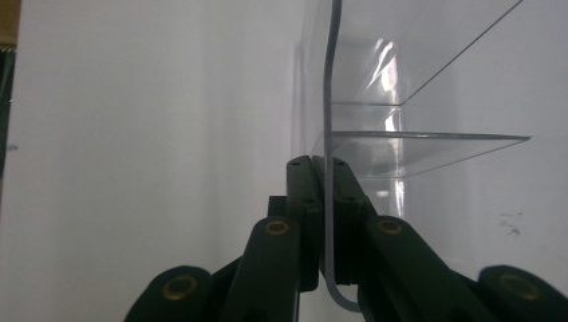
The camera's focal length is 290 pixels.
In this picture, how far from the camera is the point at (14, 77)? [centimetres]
The point at (14, 77) sits about 16.0 centimetres away.
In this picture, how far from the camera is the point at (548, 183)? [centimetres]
The point at (548, 183) sits about 17.6 centimetres away.
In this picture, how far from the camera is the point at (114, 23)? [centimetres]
The point at (114, 23) sits about 16.9 centimetres away.
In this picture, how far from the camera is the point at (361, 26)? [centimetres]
The point at (361, 26) sits about 17.6 centimetres away.
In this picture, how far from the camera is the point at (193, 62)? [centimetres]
The point at (193, 62) sits about 16.9 centimetres away.
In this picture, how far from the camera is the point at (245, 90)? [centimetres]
The point at (245, 90) sits about 17.0 centimetres away.
